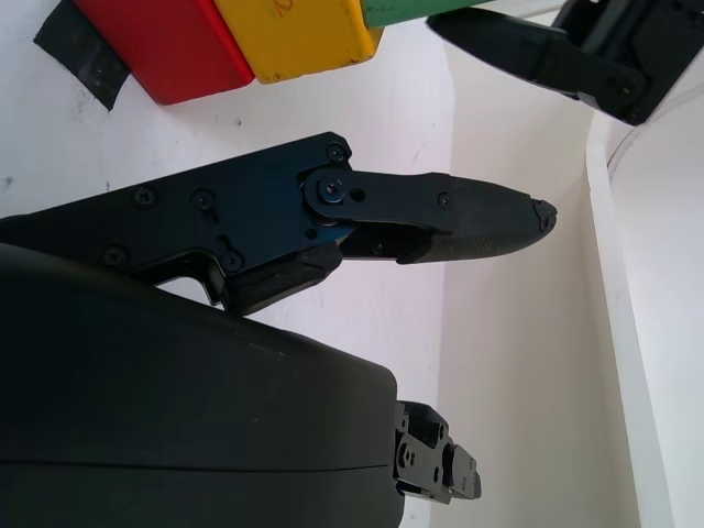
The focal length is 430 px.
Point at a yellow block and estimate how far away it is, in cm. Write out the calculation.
Position in the image: (289, 39)
Edge pixels: (238, 41), (378, 41)
Apparent span = 378 - 238 = 140 px
True span ≈ 4.7 cm
Distance from the camera = focal length · true span / apparent span = 430 · 4.7 / 140 = 14.4 cm
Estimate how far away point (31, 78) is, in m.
0.132
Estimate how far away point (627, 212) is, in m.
0.840
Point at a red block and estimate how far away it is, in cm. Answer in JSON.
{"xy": [177, 44], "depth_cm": 14.9}
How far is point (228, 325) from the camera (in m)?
0.067
